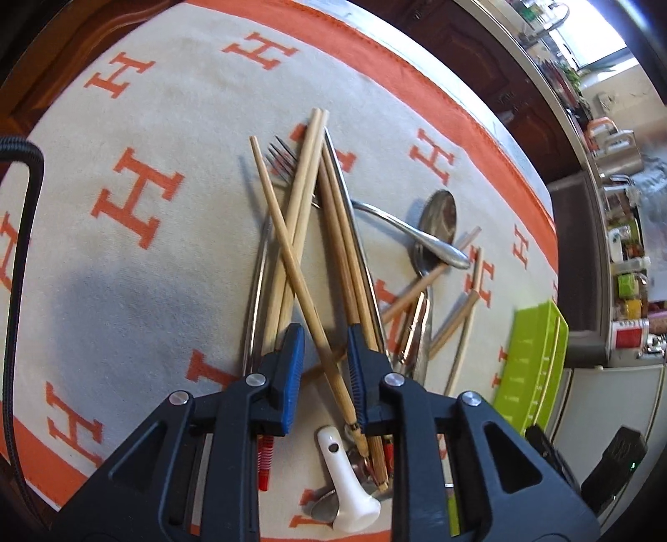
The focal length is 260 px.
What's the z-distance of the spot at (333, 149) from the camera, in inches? Approximately 6.0 inches.
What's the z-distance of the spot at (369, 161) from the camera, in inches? Approximately 6.6 inches.
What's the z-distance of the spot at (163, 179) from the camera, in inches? Approximately 4.5 inches.
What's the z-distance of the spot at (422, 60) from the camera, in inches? Approximately 9.7 inches.
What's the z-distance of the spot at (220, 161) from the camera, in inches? Approximately 5.0 inches.
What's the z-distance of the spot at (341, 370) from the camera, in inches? Approximately 5.3 inches.
